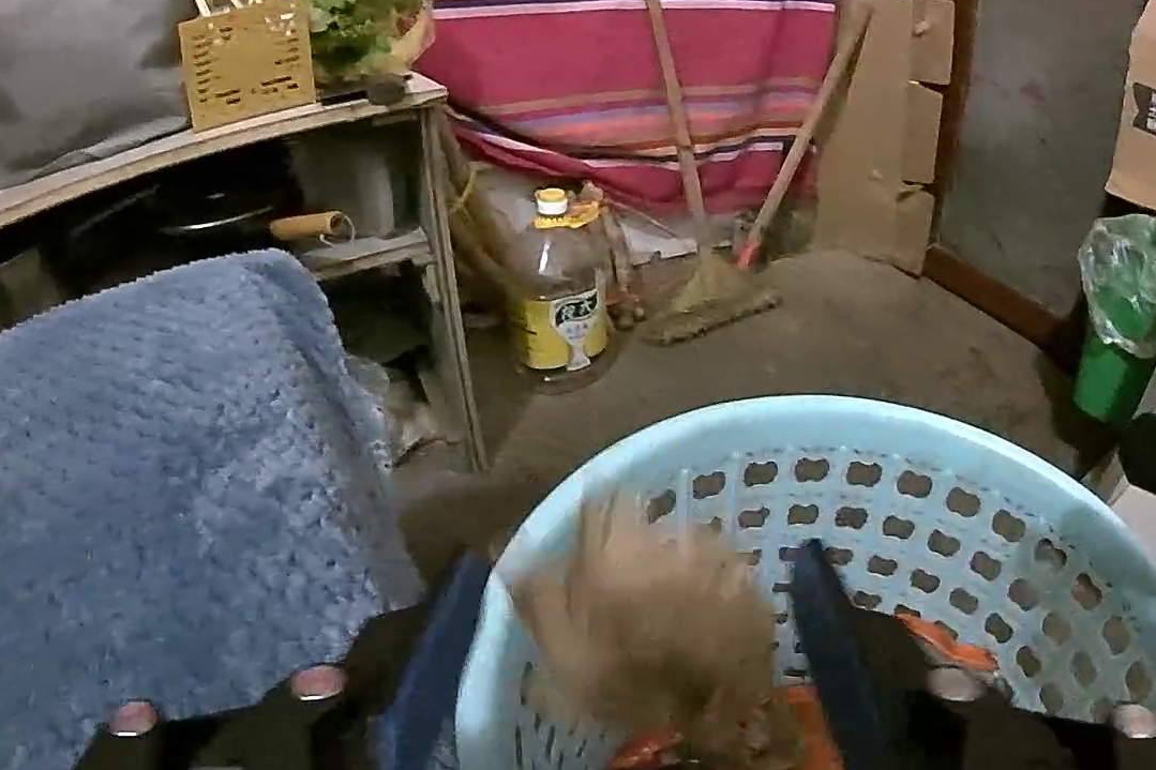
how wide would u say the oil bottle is Roughly 6 inches.
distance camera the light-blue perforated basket Roughly 11 inches.
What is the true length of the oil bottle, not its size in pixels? Roughly 14 inches.
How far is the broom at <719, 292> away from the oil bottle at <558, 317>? Roughly 17 inches.
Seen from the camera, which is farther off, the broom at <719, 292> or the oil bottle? The broom.
